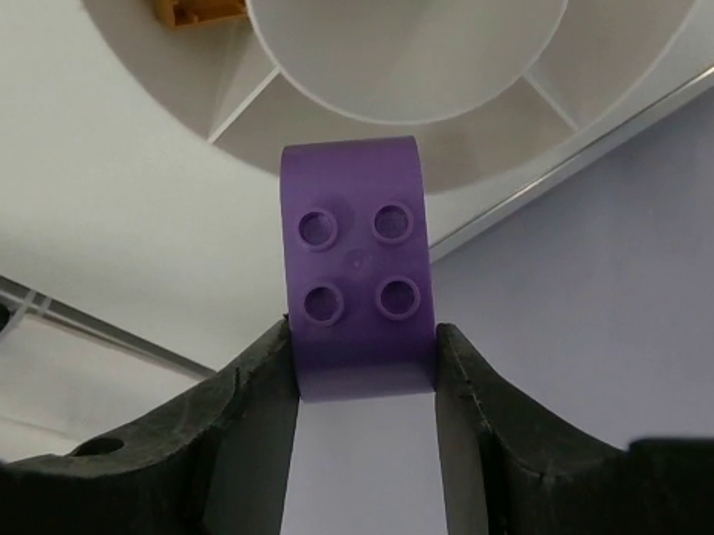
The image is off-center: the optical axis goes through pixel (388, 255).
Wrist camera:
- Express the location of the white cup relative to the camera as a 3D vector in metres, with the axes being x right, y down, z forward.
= (0.003, -0.067, 0.162)
